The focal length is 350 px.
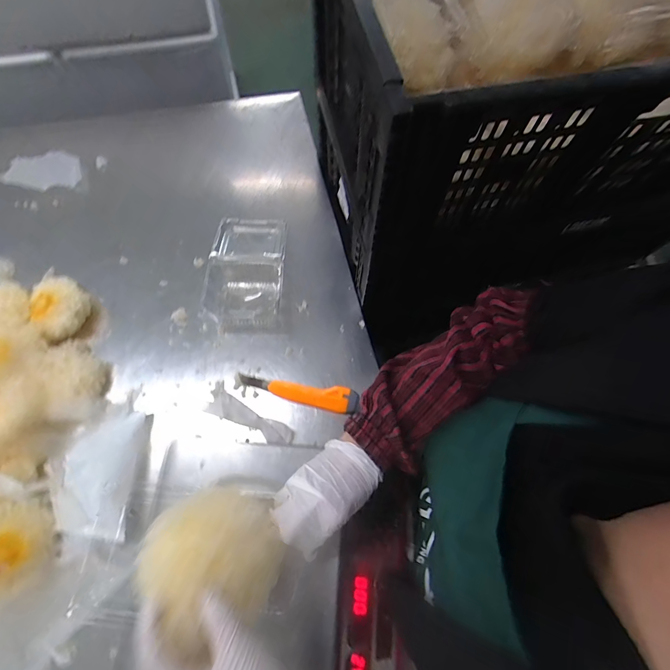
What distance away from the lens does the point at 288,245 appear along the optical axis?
2.245 ft

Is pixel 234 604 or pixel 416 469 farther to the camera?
pixel 416 469

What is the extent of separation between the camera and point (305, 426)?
555 millimetres

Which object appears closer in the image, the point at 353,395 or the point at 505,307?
the point at 505,307

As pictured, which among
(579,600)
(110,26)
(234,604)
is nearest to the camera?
(579,600)

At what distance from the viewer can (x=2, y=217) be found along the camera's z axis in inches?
27.35

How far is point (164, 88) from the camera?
3.424ft

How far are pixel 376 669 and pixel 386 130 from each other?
56.7 cm

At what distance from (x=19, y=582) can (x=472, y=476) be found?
1.845 feet

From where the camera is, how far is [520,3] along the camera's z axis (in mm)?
421

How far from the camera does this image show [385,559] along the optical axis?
0.450m

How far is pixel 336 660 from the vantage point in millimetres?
379

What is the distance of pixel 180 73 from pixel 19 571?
1195 mm

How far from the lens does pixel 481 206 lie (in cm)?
42.0

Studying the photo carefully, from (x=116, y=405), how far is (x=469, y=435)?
0.521 metres

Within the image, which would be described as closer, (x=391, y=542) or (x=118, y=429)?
(x=391, y=542)

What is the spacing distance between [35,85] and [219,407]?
3.625 ft

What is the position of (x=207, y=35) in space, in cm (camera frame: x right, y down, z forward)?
(-35.2, -82.9, 97.8)

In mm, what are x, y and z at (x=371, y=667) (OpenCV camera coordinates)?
(42, 384, 408)

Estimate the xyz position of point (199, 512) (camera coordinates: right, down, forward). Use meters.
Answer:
(-0.118, 0.154, 0.307)

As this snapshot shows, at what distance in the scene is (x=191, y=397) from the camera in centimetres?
57.4

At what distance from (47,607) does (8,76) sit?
4.095ft

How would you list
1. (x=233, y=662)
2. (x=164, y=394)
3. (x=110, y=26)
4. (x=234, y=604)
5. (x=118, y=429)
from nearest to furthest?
(x=233, y=662), (x=234, y=604), (x=118, y=429), (x=164, y=394), (x=110, y=26)
